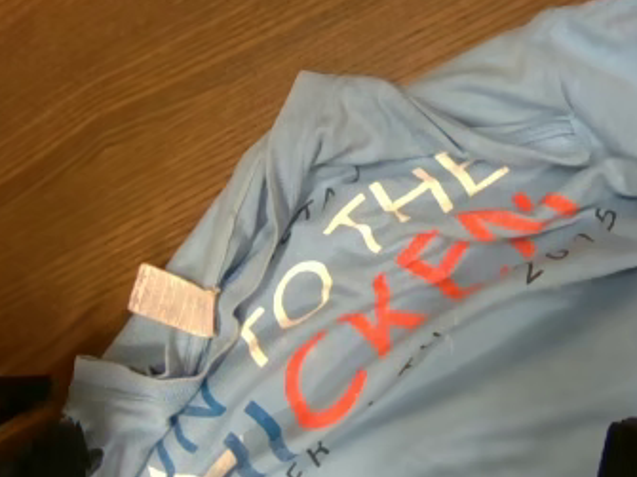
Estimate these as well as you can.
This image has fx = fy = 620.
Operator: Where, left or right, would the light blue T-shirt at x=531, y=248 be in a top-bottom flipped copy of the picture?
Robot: Right
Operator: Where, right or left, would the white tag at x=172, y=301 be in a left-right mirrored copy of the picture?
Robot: Right
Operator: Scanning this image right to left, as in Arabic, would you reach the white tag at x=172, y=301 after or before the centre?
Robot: After
